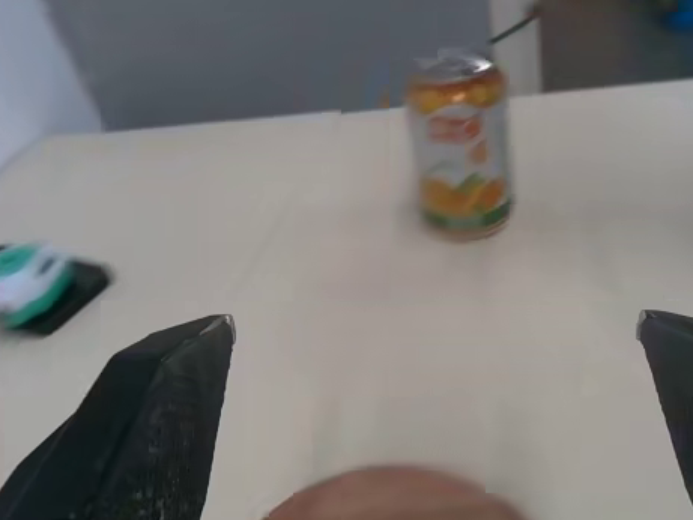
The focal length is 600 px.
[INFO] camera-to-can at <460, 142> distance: 36.7 cm
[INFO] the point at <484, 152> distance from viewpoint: 37.4 cm
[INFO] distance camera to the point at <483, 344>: 34.3 cm
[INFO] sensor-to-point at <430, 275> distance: 40.6 cm
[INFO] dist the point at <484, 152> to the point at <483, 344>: 12.2 cm
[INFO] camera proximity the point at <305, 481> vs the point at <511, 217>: The point at <305, 481>
